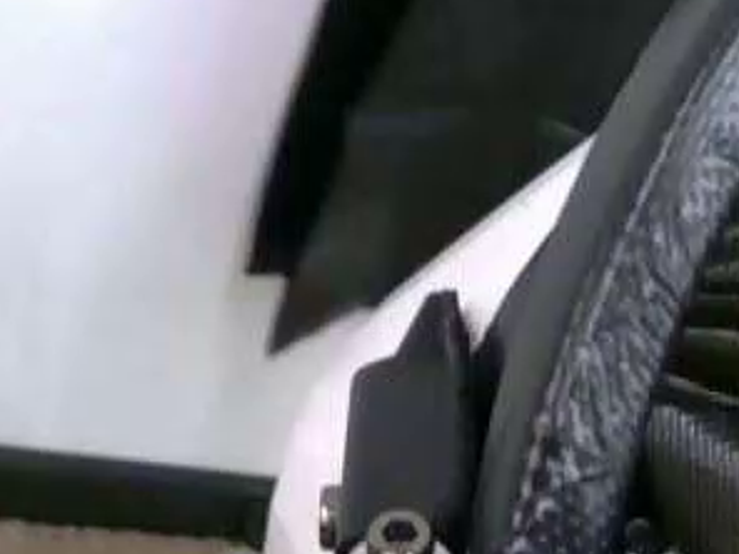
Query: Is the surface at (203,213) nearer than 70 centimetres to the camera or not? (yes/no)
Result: Yes
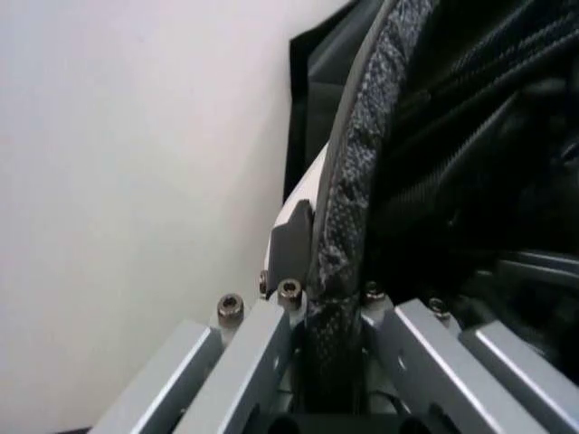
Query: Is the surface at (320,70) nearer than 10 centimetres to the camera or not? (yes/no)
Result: No
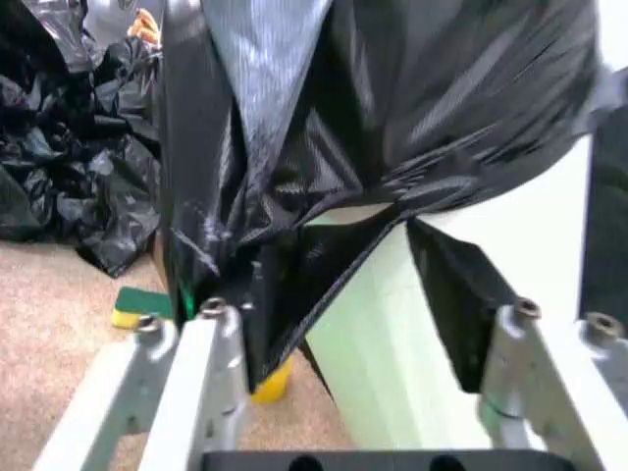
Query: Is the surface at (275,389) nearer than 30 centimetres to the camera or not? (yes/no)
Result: No
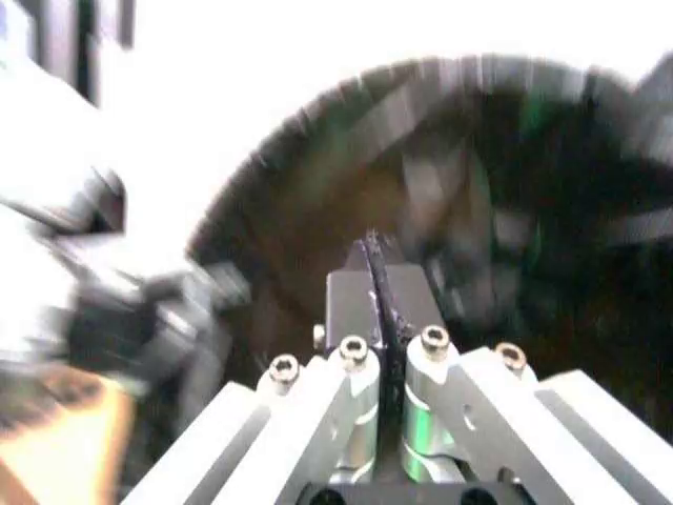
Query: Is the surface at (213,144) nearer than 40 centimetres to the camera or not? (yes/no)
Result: No
